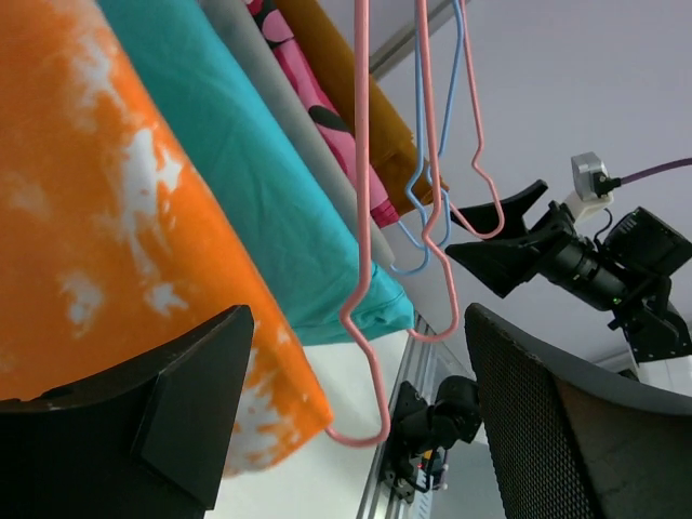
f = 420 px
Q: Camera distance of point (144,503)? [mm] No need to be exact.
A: 78
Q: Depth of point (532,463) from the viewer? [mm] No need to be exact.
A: 88
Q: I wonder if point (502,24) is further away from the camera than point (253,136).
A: Yes
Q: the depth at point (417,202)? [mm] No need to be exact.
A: 416
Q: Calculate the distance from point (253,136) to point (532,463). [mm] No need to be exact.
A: 201
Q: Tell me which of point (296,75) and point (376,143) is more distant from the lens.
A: point (376,143)
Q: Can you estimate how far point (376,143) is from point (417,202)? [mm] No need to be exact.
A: 71
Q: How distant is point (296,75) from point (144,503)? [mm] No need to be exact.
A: 305
